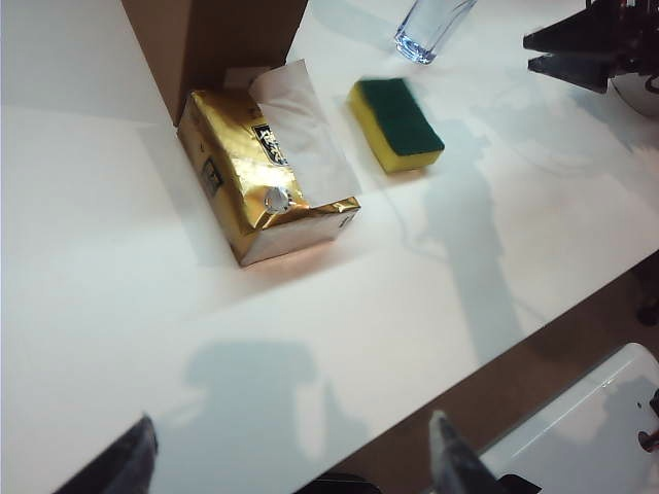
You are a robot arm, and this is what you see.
Which direction, left or right in the image, do you nudge the sponge seen at (402,138) to move it nearer the tissue pack seen at (266,218)? Answer: left
Which direction, as seen by the camera, would carry the tissue pack seen at (266,218) toward the sponge seen at (402,138) rather than away from it: left or right? Answer: right
